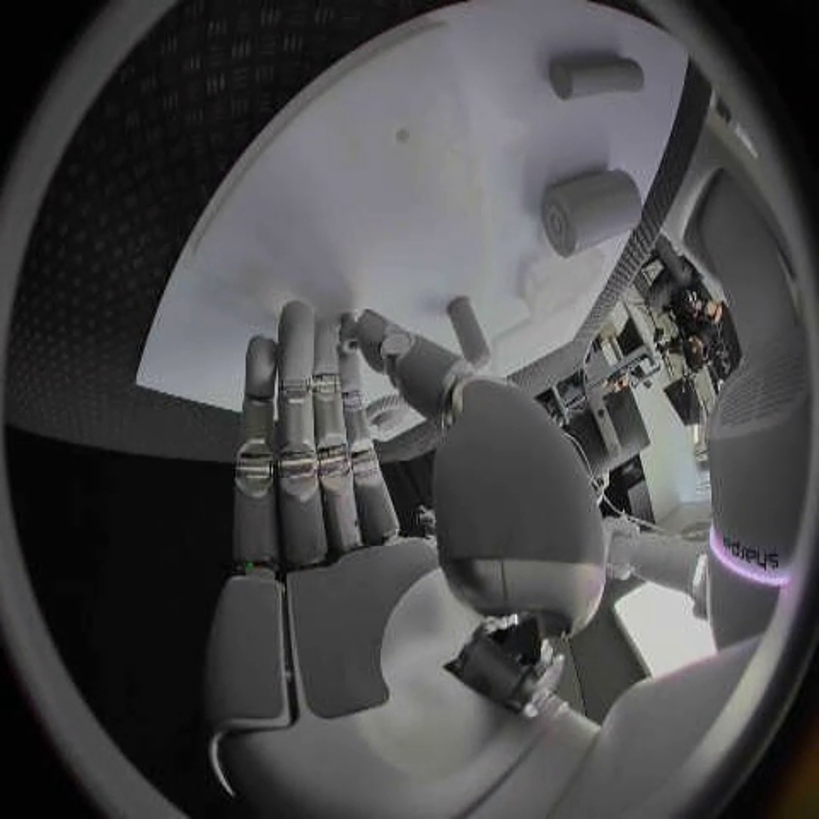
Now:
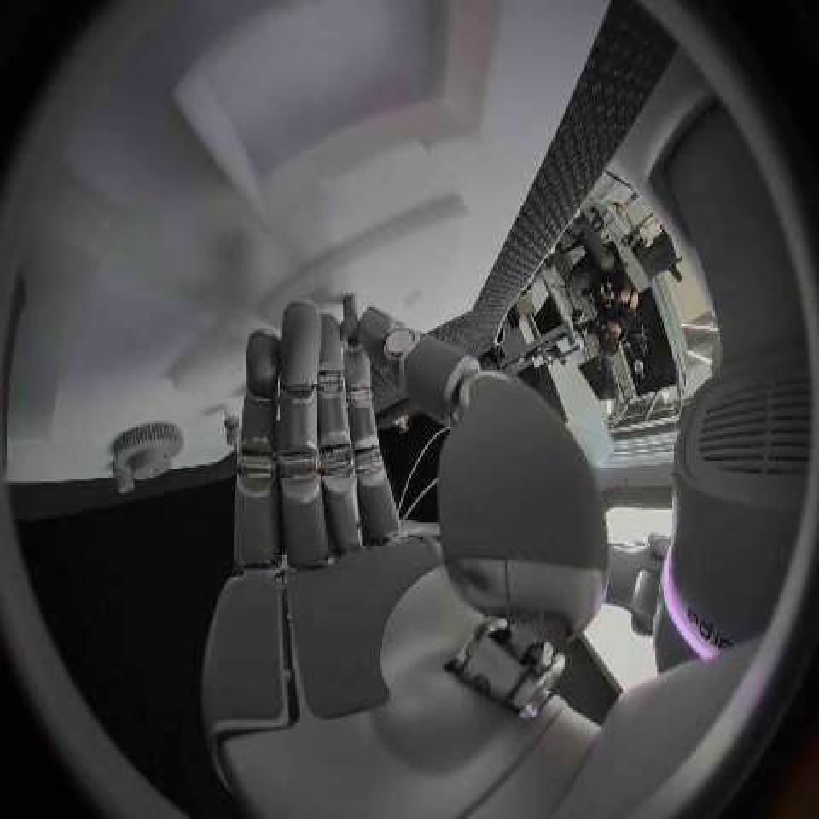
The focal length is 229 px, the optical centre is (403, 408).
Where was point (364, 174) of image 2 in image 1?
[555, 270]
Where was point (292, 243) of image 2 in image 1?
[518, 295]
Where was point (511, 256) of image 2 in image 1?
[603, 295]
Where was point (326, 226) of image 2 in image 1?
[533, 289]
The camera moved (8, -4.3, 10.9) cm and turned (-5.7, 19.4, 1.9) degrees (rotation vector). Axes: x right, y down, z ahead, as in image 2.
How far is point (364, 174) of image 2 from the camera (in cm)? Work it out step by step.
Same point in image 1: (555, 270)
Lens distortion: too large to triangulate
Estimated depth ≈ 6.6 cm
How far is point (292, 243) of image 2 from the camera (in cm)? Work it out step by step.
Same point in image 1: (518, 295)
Lens distortion: too large to triangulate
Estimated depth ≈ 8.0 cm
